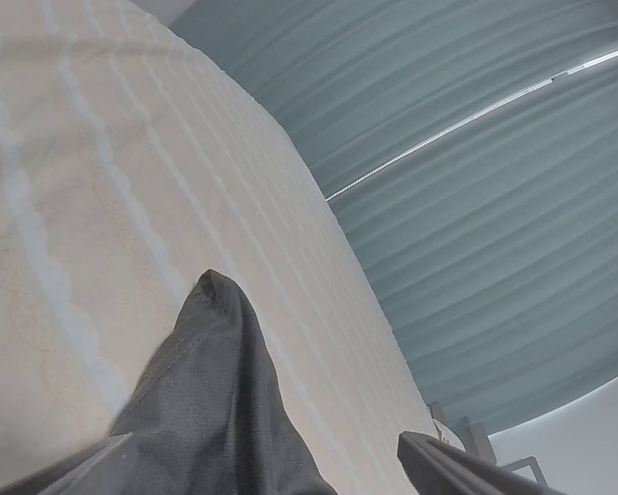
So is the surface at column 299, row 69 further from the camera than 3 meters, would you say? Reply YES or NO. NO
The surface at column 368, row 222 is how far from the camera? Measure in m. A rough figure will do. 1.5 meters
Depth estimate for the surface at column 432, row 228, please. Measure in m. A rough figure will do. 1.4 meters
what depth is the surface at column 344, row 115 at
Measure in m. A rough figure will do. 1.4 meters
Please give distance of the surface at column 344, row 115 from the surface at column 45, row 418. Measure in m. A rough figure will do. 1.6 meters
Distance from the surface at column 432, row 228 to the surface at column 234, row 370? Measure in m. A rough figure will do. 1.4 meters
